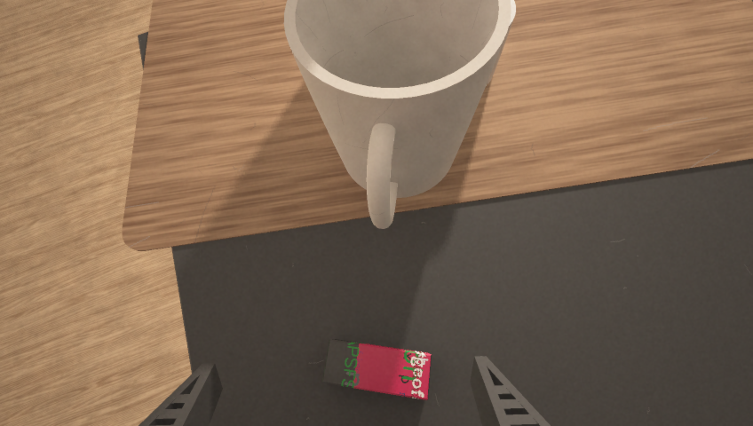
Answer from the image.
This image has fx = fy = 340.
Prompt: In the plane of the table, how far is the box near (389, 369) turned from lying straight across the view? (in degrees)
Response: 8

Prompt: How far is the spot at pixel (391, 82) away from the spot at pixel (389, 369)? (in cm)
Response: 18.2

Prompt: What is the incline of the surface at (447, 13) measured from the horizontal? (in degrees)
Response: 87

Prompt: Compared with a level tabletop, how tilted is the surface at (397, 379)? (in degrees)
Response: 0

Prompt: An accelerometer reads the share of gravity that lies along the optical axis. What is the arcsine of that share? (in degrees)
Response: 69

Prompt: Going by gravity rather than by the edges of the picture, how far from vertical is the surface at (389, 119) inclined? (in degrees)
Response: 1

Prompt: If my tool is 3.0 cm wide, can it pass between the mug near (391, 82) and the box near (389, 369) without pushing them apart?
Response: Yep

